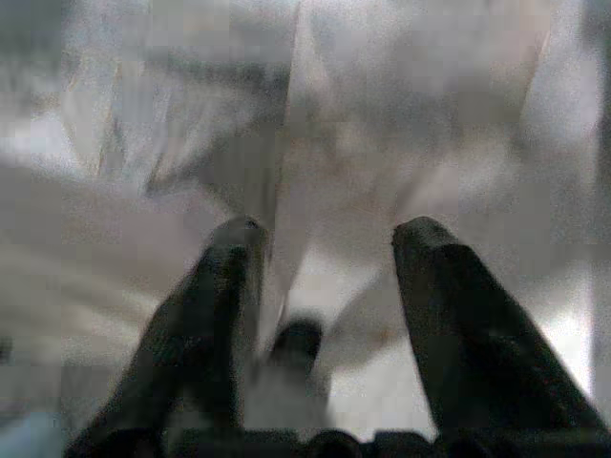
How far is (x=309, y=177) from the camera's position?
68.0cm

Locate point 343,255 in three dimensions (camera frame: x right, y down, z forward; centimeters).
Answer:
(6.6, 4.8, 66.3)

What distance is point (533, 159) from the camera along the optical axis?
2.319 ft

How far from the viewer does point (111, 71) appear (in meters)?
0.70

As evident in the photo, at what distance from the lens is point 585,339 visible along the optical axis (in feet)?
2.16

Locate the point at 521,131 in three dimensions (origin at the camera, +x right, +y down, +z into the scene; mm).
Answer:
(408, -181, 714)

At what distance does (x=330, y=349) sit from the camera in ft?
2.08

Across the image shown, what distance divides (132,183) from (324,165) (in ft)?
1.11

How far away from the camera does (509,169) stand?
70.1cm

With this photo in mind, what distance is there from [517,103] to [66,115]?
0.83m

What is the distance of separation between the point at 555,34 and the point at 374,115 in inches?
15.96

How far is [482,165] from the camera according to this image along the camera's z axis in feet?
2.29

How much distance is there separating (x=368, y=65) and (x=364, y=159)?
7.35 inches

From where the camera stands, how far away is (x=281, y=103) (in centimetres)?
69.9

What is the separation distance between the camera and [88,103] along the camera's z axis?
2.256 feet

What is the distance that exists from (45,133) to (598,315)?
1.02 metres

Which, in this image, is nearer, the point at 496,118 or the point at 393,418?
the point at 393,418

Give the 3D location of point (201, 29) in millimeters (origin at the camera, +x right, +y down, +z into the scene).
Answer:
(-193, -373, 715)

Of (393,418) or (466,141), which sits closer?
(393,418)

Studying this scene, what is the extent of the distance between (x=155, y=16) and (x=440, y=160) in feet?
1.96
